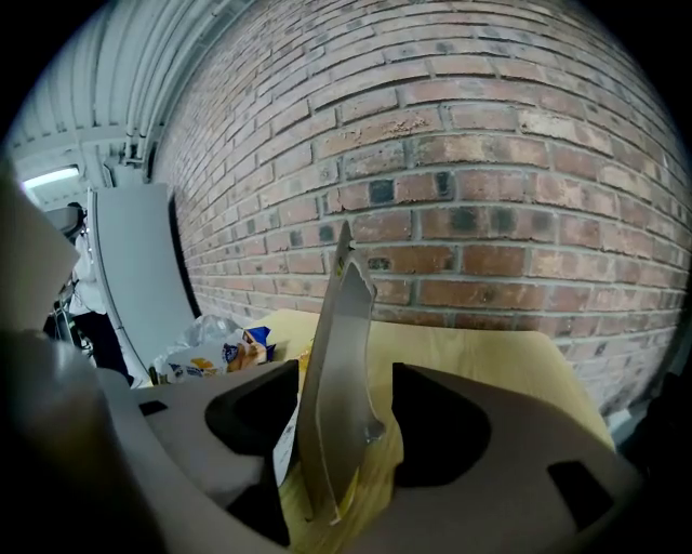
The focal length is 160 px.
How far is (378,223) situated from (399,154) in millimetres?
123

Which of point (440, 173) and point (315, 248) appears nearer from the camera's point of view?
point (440, 173)

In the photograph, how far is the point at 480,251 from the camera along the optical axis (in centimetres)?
21.2

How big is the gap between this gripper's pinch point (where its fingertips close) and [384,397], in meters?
0.126

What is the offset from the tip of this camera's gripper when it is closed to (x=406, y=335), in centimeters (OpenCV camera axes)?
(11.4, 4.3, 16.7)

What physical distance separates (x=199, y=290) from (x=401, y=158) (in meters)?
1.239

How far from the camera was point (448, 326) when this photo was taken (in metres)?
0.270

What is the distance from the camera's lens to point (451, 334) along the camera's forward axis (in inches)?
9.75

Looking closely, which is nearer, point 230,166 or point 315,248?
point 315,248

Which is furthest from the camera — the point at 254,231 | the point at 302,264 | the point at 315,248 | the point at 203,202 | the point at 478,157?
the point at 203,202

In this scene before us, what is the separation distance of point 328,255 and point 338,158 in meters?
0.195

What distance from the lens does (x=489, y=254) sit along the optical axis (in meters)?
0.207

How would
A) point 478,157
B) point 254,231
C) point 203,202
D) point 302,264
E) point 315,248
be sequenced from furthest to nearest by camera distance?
point 203,202 > point 254,231 > point 302,264 > point 315,248 > point 478,157

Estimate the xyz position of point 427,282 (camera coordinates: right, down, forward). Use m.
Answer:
(0.143, 0.002, 0.267)

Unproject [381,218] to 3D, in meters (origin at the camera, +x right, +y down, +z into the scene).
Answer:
(0.061, -0.111, 0.268)

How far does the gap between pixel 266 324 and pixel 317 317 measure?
129mm

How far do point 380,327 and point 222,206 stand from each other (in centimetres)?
64.3

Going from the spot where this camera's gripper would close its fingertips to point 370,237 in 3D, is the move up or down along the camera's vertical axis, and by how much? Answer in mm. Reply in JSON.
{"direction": "up", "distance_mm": 134}

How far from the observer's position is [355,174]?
0.262 meters

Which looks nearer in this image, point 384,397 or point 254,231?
point 384,397

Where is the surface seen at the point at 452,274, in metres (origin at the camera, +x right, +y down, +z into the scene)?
(0.178, -0.013, 0.243)

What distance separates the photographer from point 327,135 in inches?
10.05

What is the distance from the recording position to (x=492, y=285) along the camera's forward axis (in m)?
0.216

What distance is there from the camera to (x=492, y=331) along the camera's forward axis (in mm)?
224

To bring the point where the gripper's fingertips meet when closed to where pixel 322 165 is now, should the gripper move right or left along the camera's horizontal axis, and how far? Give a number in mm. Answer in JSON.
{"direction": "left", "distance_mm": 39}

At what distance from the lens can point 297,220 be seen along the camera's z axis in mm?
346

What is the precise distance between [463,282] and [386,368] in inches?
7.33
